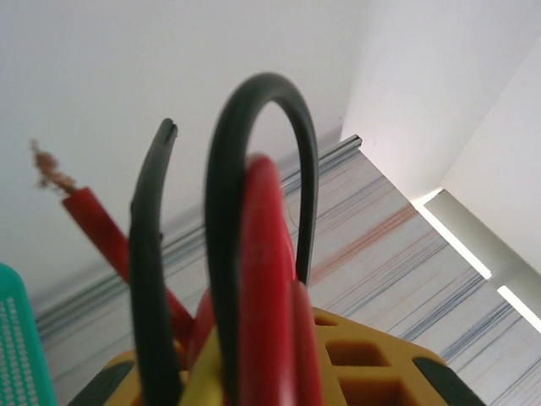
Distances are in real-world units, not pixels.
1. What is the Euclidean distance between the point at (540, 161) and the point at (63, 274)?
about 2018mm
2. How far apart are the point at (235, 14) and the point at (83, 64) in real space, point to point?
about 251mm
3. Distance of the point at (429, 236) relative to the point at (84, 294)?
about 860mm
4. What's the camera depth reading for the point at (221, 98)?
about 654mm
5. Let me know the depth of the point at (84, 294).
about 774mm
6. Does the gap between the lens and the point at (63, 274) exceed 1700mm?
no
